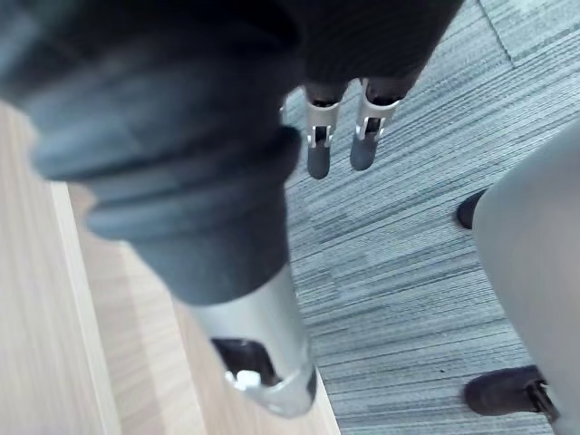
Weighing the spot at <549, 373> against the spot at <54, 356> for camera distance, the nearer is the spot at <549, 373>.
The distance between the lens and the spot at <221, 378> is 27.8 inches.
The picture puts the spot at <216, 389> at a depth of 28.1 inches.
The camera sees the spot at <362, 160> at a depth of 7.8 inches.
The camera is separated from the spot at <468, 412> by 20.2 inches.
The estimated depth of the spot at <215, 262> from the camera is 2.0 inches.
The spot at <215, 262> and the spot at <221, 378> are 30.3 inches apart.
